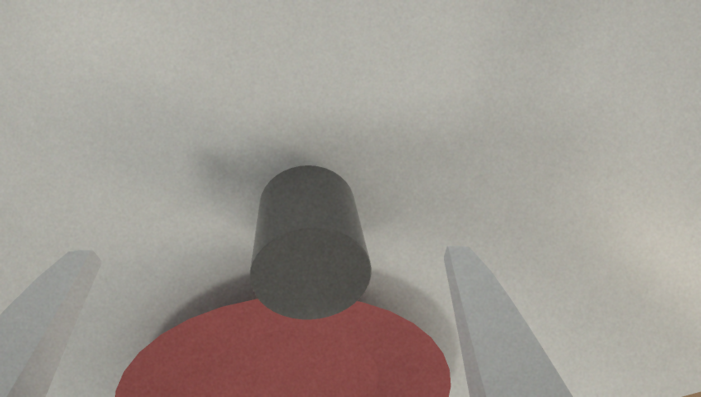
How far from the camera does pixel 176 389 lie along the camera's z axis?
228 mm

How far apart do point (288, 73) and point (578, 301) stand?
0.222 meters

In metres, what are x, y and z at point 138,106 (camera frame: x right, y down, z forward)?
(-0.082, -0.036, 0.152)

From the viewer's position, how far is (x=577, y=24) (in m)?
0.157

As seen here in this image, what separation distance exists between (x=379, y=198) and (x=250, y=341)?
11.2 centimetres

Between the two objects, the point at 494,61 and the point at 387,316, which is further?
the point at 387,316

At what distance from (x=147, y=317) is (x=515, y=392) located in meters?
0.188

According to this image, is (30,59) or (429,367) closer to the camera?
(30,59)

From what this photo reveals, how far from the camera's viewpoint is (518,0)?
0.149m

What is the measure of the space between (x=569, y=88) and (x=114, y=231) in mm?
212

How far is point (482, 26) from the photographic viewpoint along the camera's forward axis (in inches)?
6.01

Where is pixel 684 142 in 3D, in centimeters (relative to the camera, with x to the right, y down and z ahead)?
(16.4, -2.7, 19.3)

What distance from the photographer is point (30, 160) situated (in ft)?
0.518

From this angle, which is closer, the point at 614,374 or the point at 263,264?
the point at 263,264

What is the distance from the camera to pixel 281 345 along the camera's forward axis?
0.227 metres

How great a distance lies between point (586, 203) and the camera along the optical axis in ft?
0.674

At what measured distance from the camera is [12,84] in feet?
0.468
